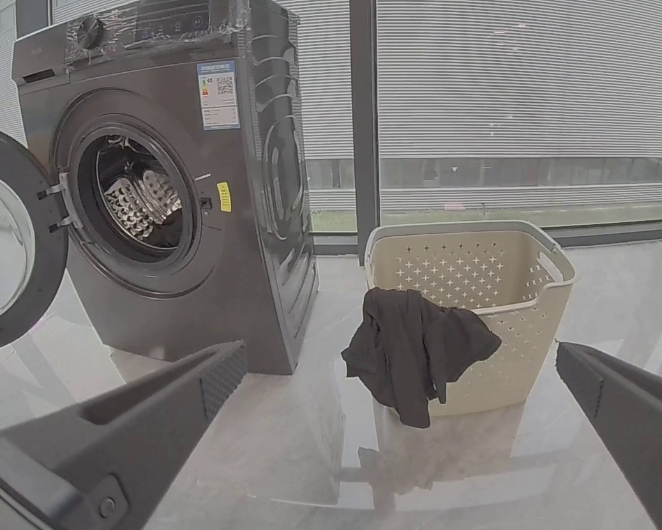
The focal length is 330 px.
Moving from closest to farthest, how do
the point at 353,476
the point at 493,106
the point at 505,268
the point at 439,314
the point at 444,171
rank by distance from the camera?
the point at 439,314 → the point at 353,476 → the point at 505,268 → the point at 493,106 → the point at 444,171

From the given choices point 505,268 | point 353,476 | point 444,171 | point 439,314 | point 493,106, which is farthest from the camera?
point 444,171

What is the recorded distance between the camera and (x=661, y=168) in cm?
95.1

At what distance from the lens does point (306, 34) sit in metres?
0.916

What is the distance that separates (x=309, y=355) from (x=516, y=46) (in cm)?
115.5

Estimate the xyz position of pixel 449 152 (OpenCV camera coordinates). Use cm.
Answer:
(41.3, -38.7, 106.8)

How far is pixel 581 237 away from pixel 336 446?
1.198 metres

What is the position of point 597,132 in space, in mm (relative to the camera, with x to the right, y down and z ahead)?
(1006, -457, 927)

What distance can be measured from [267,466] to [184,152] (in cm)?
62.3

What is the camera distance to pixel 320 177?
1180 millimetres

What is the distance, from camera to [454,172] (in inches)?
43.77

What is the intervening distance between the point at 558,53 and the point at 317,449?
53.21 inches

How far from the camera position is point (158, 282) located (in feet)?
2.422

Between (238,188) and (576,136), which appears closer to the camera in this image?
(238,188)

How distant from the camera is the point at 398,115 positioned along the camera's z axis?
1.018m

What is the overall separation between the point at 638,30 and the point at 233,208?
147.3 cm

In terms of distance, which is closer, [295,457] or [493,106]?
[295,457]

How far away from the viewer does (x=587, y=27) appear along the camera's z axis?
0.721 meters

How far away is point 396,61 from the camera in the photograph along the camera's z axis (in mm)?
917

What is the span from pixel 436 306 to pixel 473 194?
800 millimetres

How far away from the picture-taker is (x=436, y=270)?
763 millimetres

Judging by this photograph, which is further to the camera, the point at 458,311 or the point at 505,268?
the point at 505,268

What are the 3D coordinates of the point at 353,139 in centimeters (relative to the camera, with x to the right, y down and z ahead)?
(6.9, -42.5, 107.7)
